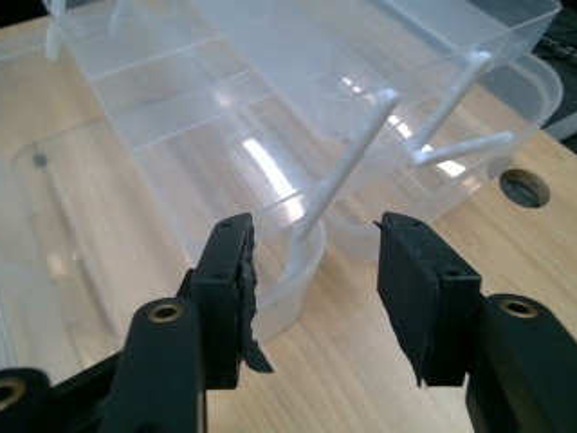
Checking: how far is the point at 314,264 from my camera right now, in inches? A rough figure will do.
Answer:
9 in.
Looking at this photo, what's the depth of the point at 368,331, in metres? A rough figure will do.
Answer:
0.31 m.
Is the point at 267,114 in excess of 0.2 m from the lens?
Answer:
Yes.
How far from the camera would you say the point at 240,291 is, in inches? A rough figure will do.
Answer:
3 in.
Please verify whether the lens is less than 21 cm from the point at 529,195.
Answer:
No.
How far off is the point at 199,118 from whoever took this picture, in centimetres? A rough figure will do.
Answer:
41 cm.
